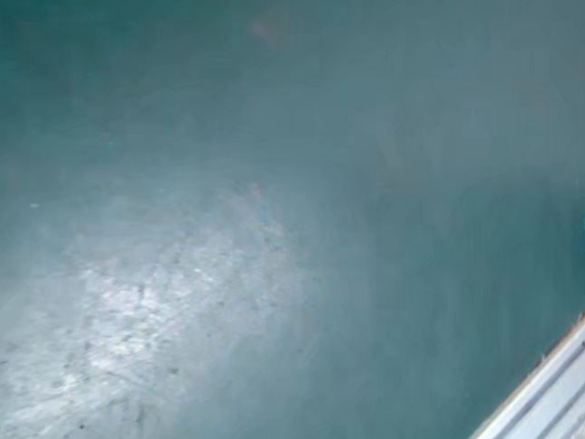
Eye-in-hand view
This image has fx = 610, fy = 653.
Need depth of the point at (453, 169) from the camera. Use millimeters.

348 millimeters

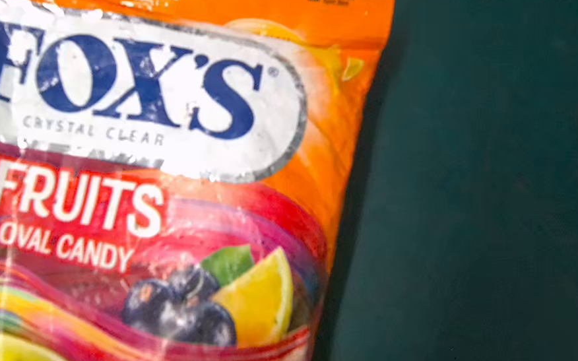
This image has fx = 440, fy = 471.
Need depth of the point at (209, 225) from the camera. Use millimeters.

94 millimeters

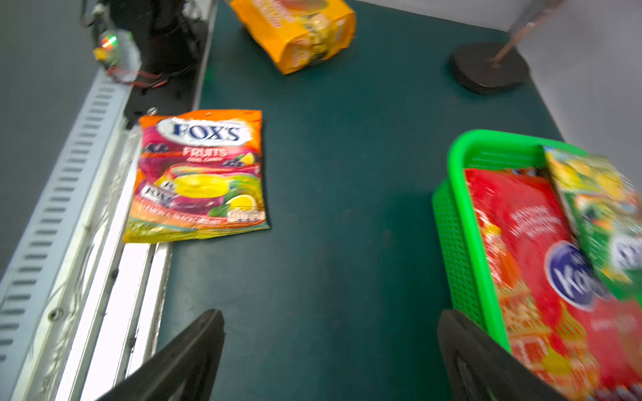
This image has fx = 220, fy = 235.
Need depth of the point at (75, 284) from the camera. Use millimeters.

221 millimeters

